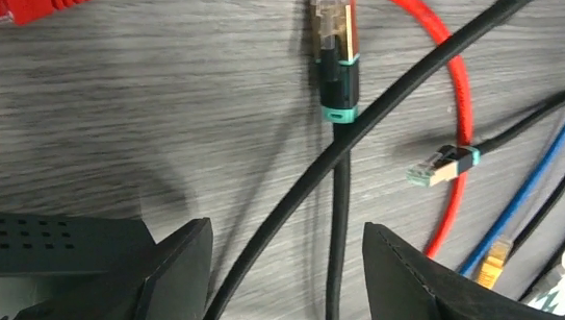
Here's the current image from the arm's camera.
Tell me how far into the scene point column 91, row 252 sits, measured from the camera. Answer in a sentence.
It's about 11.8 cm away.
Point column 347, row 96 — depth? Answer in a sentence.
Point column 347, row 96 sits about 14.6 cm away.
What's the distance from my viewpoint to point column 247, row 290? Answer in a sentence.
I'd estimate 19.4 cm.
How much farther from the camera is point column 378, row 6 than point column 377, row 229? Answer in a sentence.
That's about 2.4 cm.
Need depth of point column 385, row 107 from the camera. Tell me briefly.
Around 15.1 cm.
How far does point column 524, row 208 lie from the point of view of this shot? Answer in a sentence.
I'd say 32.7 cm.
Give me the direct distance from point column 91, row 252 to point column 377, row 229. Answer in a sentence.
That's roughly 7.8 cm.
